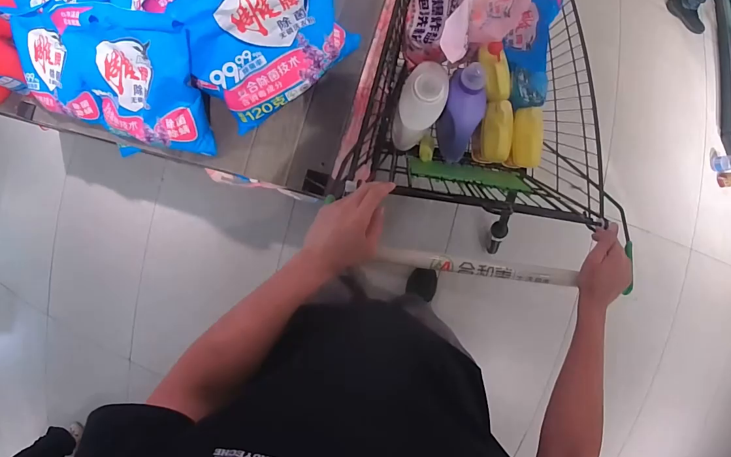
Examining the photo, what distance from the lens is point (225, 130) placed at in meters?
0.675

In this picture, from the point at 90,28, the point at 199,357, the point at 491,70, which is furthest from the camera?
the point at 491,70

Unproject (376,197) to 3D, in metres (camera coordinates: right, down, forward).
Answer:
(0.015, -0.042, 0.541)

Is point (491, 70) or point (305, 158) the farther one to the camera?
point (491, 70)

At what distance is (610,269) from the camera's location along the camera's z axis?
0.533 metres

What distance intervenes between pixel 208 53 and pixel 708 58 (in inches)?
85.93

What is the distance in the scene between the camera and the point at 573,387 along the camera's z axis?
1.545 ft

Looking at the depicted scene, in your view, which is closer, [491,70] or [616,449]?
[491,70]

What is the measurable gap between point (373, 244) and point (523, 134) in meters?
0.529

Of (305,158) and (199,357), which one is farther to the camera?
(305,158)

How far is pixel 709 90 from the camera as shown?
1.346 meters

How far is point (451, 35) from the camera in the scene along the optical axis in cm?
70.1

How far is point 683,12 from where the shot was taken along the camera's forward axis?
1.272 meters

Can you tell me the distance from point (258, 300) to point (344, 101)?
1.221 feet

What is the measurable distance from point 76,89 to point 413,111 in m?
0.677

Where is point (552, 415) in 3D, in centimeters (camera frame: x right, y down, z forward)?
(25.5, 25.3, 46.1)

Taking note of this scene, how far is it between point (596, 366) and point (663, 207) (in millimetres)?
1334

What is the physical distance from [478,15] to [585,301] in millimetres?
724

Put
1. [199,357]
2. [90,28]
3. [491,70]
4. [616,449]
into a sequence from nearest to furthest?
[199,357]
[90,28]
[491,70]
[616,449]

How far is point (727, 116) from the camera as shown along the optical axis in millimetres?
1277

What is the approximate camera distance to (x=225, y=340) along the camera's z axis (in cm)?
40.2

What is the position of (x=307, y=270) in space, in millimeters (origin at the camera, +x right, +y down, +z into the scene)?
(-72, 52, 496)

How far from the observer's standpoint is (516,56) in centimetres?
87.6
